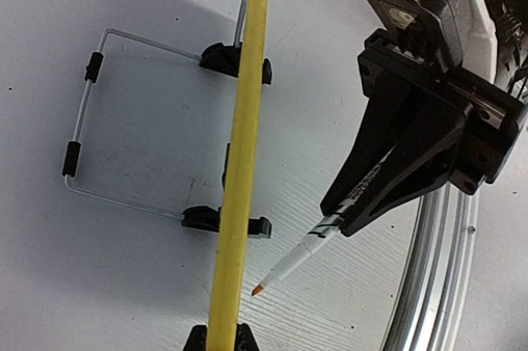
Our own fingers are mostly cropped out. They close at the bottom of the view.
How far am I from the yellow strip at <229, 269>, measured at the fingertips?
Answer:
roughly 39 millimetres
